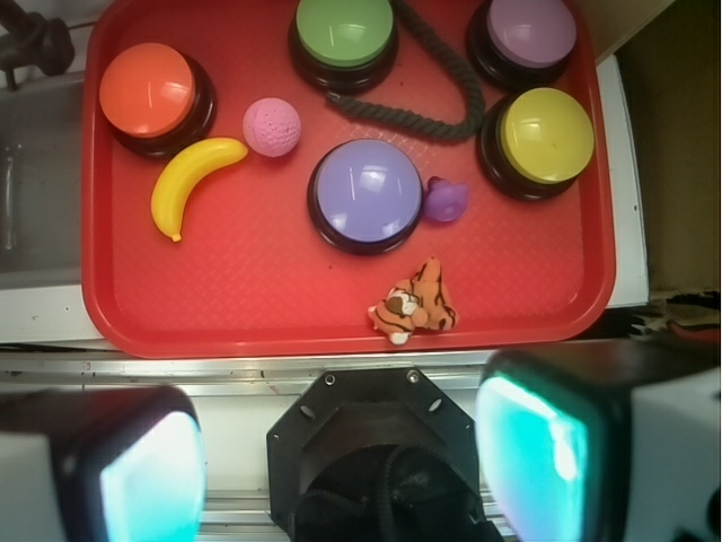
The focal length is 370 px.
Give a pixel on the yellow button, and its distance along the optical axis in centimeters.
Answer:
[546, 137], 25.4 centimeters

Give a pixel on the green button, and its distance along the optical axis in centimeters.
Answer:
[344,29], 26.0 centimeters

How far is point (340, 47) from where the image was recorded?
260mm

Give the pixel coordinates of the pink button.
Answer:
(529, 32)

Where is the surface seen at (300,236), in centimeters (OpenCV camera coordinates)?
(-3.3, -3.1, 28.8)

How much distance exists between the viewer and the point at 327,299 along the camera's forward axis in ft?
0.939

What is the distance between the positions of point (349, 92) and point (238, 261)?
0.515 feet

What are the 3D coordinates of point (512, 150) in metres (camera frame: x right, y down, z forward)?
(0.120, -0.089, 0.257)

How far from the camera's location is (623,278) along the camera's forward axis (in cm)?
29.3

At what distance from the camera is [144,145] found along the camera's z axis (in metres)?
0.273

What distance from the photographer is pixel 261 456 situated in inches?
10.97

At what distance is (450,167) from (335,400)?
195 mm

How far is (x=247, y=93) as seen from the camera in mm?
291

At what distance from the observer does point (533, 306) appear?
28.8 cm

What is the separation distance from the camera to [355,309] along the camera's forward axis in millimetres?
286

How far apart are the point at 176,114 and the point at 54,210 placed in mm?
140

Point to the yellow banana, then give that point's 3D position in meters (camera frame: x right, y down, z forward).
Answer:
(192, 180), at (-0.112, -0.071, 0.273)

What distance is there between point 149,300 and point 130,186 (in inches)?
3.62

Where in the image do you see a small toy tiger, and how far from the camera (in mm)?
[411, 308], 262 mm

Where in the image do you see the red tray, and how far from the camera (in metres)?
[112,328], 0.272 metres
